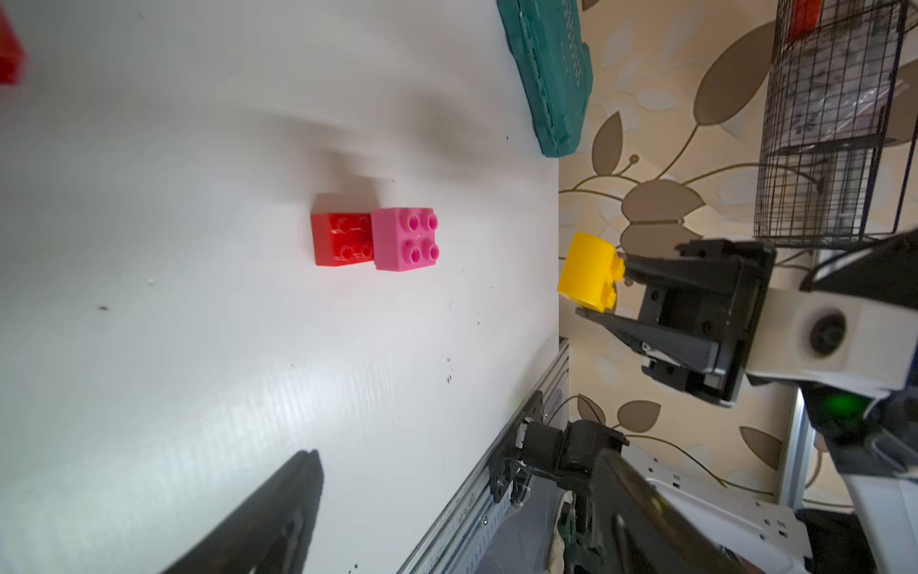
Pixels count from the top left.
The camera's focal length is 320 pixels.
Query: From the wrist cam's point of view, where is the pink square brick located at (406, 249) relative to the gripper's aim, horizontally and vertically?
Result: 1.1 inches to the left, then 1.1 inches up
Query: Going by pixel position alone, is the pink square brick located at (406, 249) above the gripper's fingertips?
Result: yes
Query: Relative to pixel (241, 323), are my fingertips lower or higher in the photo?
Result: lower
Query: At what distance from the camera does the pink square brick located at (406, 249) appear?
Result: 6.8 inches
